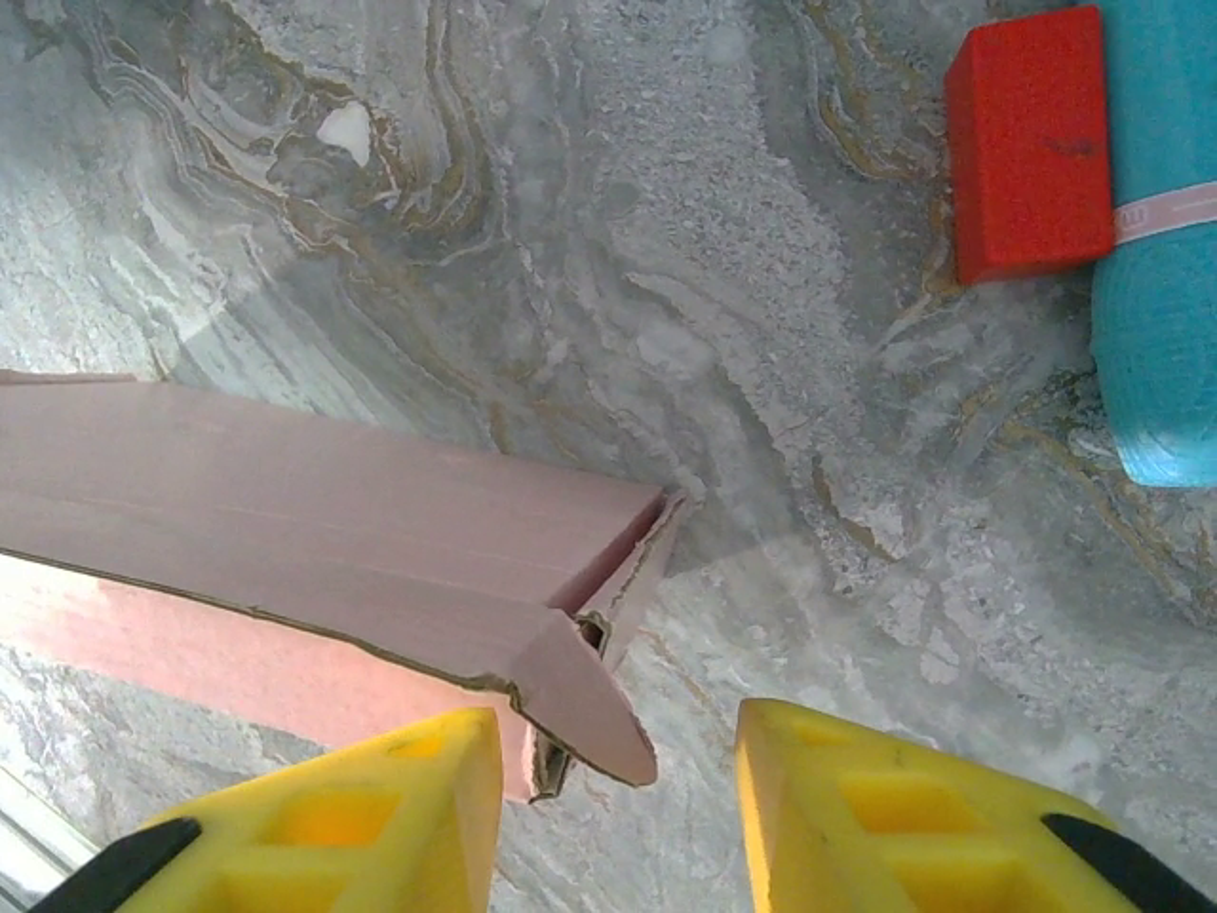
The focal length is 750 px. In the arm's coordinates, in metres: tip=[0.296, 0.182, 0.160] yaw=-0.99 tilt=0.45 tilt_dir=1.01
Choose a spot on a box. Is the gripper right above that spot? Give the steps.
Box: at (348, 638)
Going straight down, the gripper lands at: (706, 554)
Gap right in the image ≈ -0.044 m
Gap up in the image ≈ 0.008 m (measured in the arm's xy plane; from this camera angle, the point appears below the landing spot)
Image right, in the arm's axes = (cos(yaw), sin(yaw)) = (cos(-0.99), sin(-0.99)) = (0.549, -0.836)
Image up, in the arm's axes = (-sin(yaw), cos(yaw)) = (0.836, 0.549)
Move = gap right · image right + gap up · image up = -0.044 · (0.549, -0.836) + 0.008 · (0.836, 0.549) = (-0.017, 0.041) m
Goal = tip + move = (0.296, 0.182) + (-0.017, 0.041) = (0.279, 0.223) m
Distance to move = √((-0.017)² + 0.041²) = 0.044 m
Lined up (within 0.02 m)? 0.044 ≥ 0.02, so no
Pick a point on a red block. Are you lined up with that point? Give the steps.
Red block: at (1023, 77)
Going straight down, the gripper lands at: (706, 554)
Gap right in the image ≈ 0.083 m
Gap up in the image ≈ 0.125 m
Image right, in the arm's axes = (cos(yaw), sin(yaw)) = (cos(-0.99), sin(-0.99)) = (0.549, -0.836)
Image up, in the arm's axes = (-sin(yaw), cos(yaw)) = (0.836, 0.549)
Move = gap right · image right + gap up · image up = 0.083 · (0.549, -0.836) + 0.125 · (0.836, 0.549) = (0.150, -0.001) m
Goal = tip + move = (0.296, 0.182) + (0.150, -0.001) = (0.446, 0.181) m
Distance to move = √(0.150² + (-0.001)²) = 0.150 m
Lined up (within 0.02 m)? 0.150 ≥ 0.02, so no
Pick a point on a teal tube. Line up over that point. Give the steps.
Teal tube: at (1155, 286)
Going straight down, the gripper lands at: (706, 554)
Gap right in the image ≈ 0.110 m
Gap up in the image ≈ 0.071 m
Image right, in the arm's axes = (cos(yaw), sin(yaw)) = (cos(-0.99), sin(-0.99)) = (0.549, -0.836)
Image up, in the arm's axes = (-sin(yaw), cos(yaw)) = (0.836, 0.549)
Move = gap right · image right + gap up · image up = 0.110 · (0.549, -0.836) + 0.071 · (0.836, 0.549) = (0.120, -0.053) m
Goal = tip + move = (0.296, 0.182) + (0.120, -0.053) = (0.416, 0.129) m
Distance to move = √(0.120² + (-0.053)²) = 0.131 m
Lined up before moving (within 0.02 m)? 0.131 ≥ 0.02, so no
